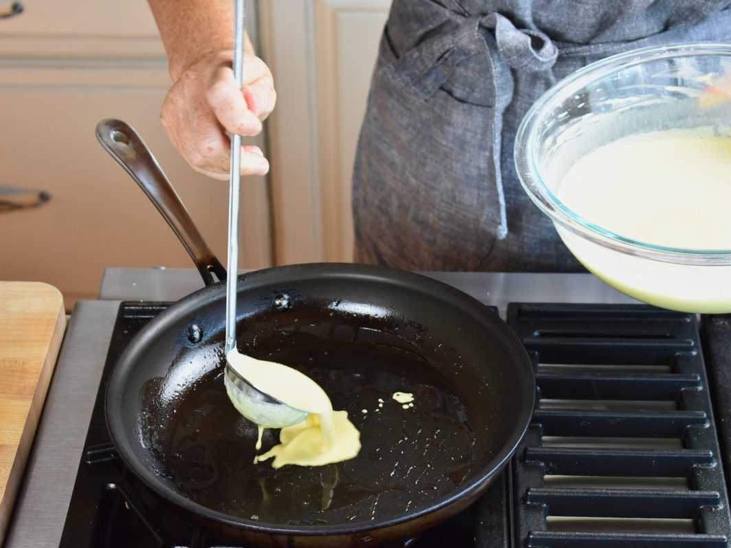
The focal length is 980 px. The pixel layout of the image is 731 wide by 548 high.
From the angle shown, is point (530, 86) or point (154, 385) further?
point (530, 86)

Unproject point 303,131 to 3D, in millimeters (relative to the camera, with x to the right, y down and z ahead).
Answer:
(-110, -252, 1723)

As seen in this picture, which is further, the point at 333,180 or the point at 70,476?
the point at 333,180

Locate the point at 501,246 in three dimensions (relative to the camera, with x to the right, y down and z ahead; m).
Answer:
(0.15, -0.03, 1.09)

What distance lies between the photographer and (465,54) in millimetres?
1003

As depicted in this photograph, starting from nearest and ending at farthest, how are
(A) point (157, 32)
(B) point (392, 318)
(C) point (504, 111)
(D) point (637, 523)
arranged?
(D) point (637, 523) < (B) point (392, 318) < (C) point (504, 111) < (A) point (157, 32)

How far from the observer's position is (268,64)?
5.45ft

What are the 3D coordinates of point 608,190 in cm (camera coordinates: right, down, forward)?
(20, -7, 82)

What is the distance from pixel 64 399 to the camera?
2.69 ft

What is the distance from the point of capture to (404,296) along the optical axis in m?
0.86

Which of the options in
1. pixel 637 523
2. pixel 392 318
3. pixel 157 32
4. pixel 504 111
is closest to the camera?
pixel 637 523

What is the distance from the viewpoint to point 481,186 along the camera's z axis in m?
1.07

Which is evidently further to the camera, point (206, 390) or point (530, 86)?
point (530, 86)

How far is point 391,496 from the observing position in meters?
0.71

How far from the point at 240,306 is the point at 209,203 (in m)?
0.97

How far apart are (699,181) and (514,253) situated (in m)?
0.31

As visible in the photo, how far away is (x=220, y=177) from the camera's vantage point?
88cm

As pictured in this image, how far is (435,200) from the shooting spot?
110 centimetres

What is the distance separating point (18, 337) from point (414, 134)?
0.48 metres

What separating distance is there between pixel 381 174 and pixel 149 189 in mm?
392

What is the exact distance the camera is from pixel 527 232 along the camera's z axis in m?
1.07

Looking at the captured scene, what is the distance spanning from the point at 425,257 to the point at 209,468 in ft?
1.61

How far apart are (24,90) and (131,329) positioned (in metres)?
0.98
